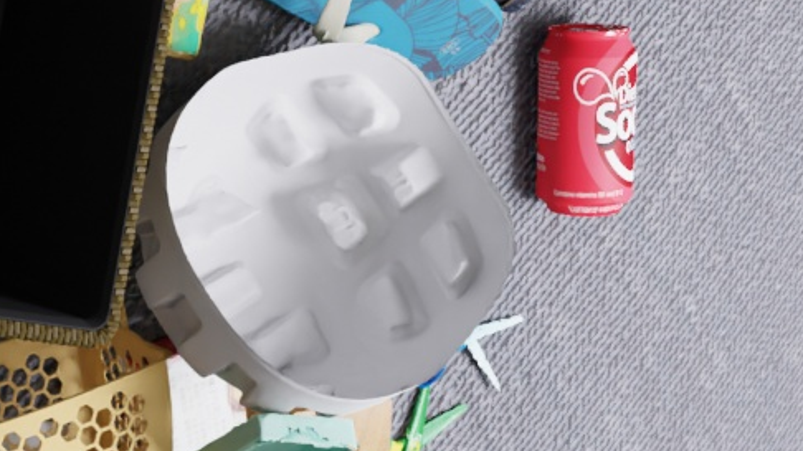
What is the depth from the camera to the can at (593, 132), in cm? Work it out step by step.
Edge pixels: (590, 24), (582, 216)
Real size parallel to the image plane ≈ 14.9 cm
Size in the image = √((590 - 582)² + (216 - 24)²) = 192 px
Focal length ≈ 1520 px
Distance from the camera = focal length · real size / size in the image = 1520 · 14.9 / 192 = 118.0 cm
